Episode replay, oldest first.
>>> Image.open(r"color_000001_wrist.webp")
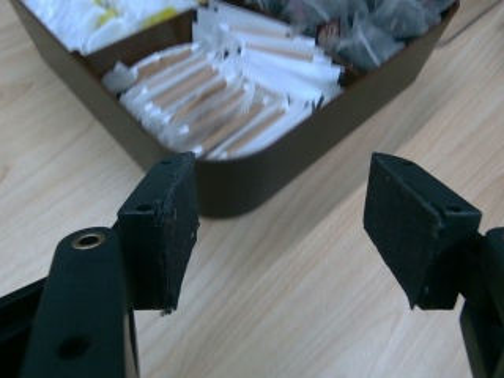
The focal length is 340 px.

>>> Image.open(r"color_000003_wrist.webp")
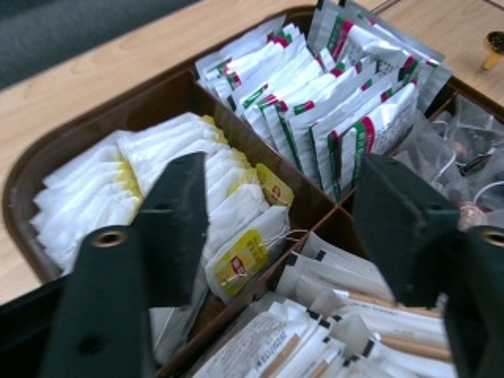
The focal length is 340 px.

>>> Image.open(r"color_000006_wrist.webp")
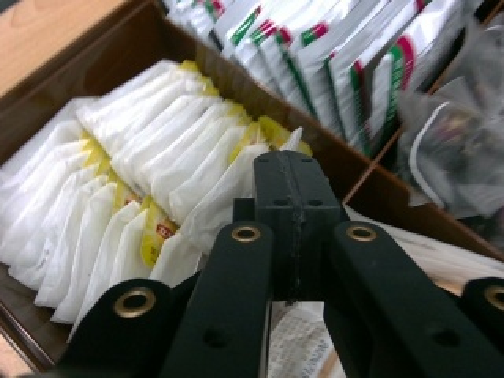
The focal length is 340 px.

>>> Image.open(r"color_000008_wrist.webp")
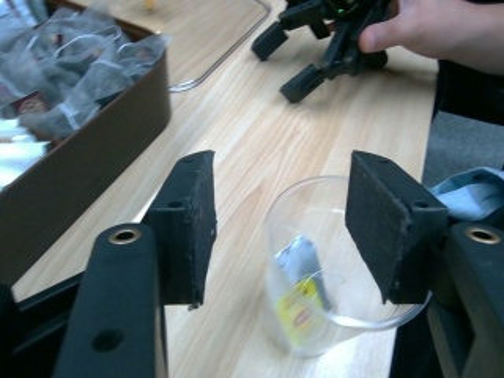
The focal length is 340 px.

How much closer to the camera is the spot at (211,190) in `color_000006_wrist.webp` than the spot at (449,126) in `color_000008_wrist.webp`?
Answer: 121 centimeters
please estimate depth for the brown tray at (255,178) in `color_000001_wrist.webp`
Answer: 18 centimeters
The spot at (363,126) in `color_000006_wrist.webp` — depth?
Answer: 16 centimeters
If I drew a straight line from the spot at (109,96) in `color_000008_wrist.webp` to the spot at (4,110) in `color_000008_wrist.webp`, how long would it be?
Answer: 6 centimeters
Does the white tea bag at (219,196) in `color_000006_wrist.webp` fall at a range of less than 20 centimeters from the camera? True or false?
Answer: True
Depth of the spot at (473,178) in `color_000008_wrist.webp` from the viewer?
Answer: 34 centimeters
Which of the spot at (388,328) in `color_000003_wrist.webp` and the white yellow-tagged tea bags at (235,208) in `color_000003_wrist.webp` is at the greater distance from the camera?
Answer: The white yellow-tagged tea bags at (235,208) in `color_000003_wrist.webp`
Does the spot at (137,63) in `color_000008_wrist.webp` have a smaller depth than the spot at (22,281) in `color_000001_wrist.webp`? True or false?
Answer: False
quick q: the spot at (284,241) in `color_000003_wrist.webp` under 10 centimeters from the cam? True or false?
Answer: False
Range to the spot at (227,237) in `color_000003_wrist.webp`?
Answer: 19 centimeters
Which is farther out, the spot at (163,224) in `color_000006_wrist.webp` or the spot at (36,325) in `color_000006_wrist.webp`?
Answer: The spot at (163,224) in `color_000006_wrist.webp`
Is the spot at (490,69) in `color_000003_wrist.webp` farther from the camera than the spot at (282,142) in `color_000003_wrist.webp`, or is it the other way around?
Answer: The spot at (490,69) in `color_000003_wrist.webp`
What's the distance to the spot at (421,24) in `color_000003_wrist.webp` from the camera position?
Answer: 35 centimeters
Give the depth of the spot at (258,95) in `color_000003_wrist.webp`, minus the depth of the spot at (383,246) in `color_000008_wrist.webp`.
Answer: 12 centimeters
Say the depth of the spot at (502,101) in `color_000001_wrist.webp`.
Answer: 28 centimeters
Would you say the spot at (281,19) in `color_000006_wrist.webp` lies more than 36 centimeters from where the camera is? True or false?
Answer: False
